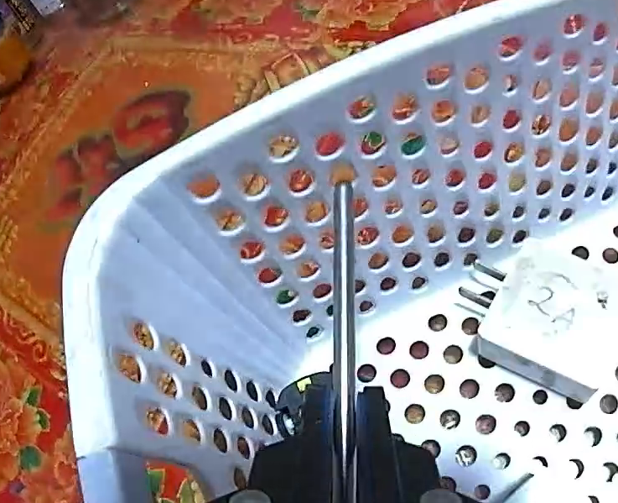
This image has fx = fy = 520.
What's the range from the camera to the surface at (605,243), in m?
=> 0.196 m.
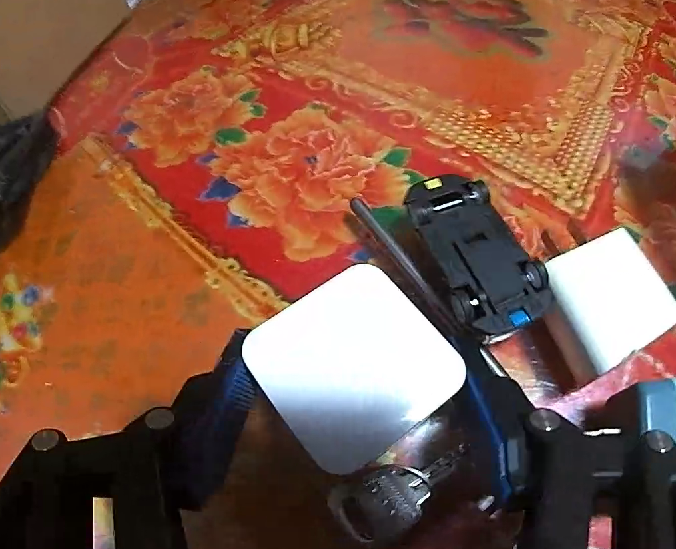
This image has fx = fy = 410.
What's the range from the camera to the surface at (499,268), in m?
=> 0.121 m.
